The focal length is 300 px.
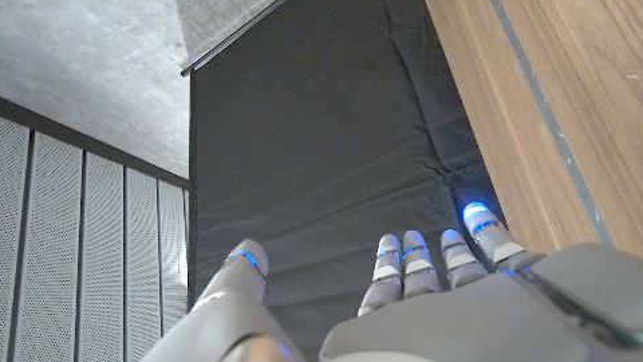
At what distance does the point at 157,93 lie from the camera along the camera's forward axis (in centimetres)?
140.3

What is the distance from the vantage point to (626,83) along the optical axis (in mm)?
179

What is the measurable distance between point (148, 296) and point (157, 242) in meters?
0.29

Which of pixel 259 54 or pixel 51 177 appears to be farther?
pixel 51 177

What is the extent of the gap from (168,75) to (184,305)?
110.4 centimetres

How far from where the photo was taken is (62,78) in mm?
1275

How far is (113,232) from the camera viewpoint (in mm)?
1467

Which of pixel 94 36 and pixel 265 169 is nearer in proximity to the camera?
pixel 265 169

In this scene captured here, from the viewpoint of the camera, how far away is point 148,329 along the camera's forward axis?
4.689ft

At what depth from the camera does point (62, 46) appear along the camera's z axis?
1.17 m

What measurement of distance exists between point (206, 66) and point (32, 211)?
2.778ft

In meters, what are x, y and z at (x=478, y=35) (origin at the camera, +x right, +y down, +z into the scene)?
(0.213, -0.177, 0.411)

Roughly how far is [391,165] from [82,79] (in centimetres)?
129.7

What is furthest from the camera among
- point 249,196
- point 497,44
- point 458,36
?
point 249,196

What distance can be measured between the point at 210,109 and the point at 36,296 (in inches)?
35.30

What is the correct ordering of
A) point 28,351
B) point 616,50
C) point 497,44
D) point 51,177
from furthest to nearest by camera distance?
point 51,177, point 28,351, point 497,44, point 616,50

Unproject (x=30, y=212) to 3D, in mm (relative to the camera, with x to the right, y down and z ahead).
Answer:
(-1112, 121, 1205)

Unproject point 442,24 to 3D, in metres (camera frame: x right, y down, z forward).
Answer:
(0.232, -0.267, 0.585)

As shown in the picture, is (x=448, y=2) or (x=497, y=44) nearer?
(x=497, y=44)

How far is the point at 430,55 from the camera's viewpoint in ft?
2.46

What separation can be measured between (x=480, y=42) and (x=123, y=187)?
1.74 m

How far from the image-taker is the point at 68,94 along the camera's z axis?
1.34 metres

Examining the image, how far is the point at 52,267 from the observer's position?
1.19m
